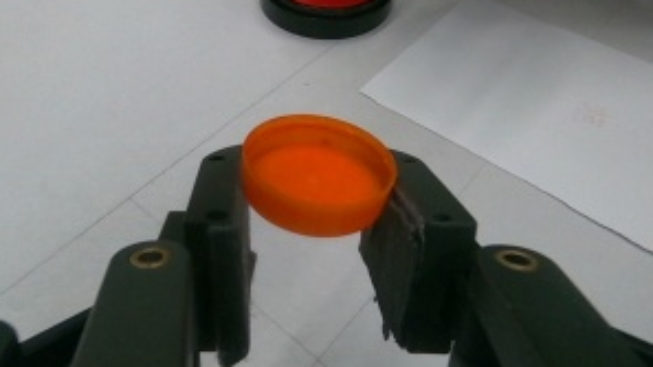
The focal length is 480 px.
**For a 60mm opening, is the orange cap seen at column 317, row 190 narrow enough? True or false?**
true

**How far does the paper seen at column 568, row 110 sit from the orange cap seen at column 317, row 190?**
164mm

